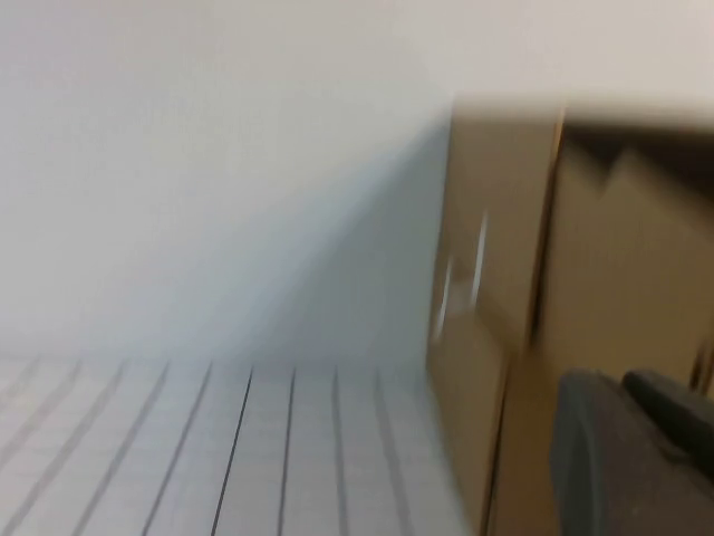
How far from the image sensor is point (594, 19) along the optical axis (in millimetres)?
626

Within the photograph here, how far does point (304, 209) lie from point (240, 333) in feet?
0.486

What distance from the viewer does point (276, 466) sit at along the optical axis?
577mm

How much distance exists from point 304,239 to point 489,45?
0.833 feet

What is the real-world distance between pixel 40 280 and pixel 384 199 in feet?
1.152

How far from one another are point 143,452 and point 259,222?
0.786 ft

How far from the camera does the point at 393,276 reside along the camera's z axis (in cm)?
69.6

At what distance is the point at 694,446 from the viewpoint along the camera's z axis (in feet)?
0.288

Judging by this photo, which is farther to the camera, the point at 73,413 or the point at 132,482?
the point at 73,413

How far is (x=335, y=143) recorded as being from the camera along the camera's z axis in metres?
0.651

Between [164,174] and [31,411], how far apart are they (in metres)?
0.256

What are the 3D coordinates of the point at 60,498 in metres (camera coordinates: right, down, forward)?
(-0.218, 0.167, 0.514)

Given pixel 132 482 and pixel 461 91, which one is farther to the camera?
pixel 461 91

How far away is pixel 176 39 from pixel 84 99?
0.337ft

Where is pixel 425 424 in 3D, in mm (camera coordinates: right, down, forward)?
(74, 146, 665)

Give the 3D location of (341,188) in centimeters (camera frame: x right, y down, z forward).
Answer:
(-0.8, -8.7, 66.6)

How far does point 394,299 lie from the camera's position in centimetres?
70.4

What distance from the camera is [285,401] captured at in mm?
694

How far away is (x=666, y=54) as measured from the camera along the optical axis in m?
0.640

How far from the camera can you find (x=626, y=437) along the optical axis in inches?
3.52
